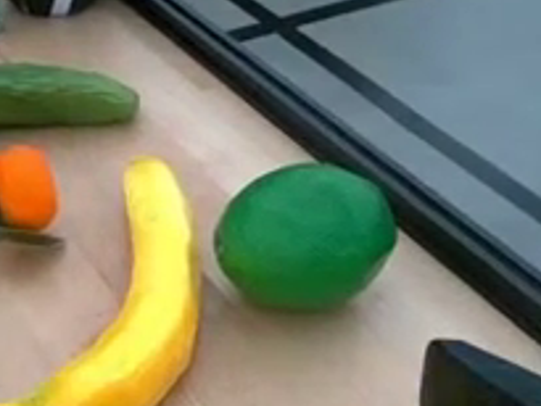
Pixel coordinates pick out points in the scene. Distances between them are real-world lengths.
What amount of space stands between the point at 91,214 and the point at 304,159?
136mm

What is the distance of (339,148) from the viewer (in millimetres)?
504

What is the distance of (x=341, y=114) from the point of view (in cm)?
211.9

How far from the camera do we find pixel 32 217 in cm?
41.1

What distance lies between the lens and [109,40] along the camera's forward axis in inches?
23.75

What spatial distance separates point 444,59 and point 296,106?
1923 millimetres

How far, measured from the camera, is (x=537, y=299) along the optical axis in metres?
0.426

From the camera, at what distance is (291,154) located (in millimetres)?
521

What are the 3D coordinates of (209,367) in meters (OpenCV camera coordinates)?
(-0.029, 0.075, 0.385)

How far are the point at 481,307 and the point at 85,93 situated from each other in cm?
25.1

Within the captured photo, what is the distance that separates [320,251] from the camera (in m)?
0.384

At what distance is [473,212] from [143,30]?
4.516ft

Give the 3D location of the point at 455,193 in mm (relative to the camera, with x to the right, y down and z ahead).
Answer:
(384, -19, 1933)

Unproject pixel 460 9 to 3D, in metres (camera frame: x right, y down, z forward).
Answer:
(0.532, -0.562, 2.622)

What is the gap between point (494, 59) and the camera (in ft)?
7.898

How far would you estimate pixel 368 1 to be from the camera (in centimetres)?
260.8
